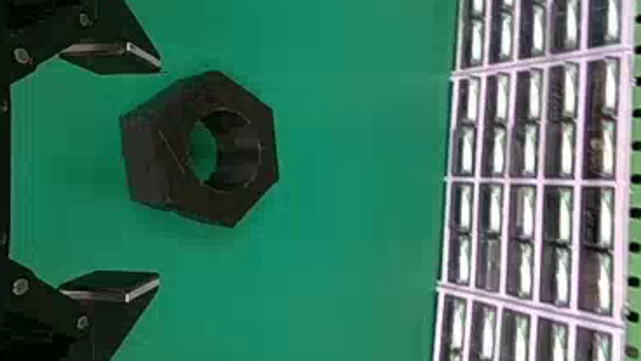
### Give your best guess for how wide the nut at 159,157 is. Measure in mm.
92

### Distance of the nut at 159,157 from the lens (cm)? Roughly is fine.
20

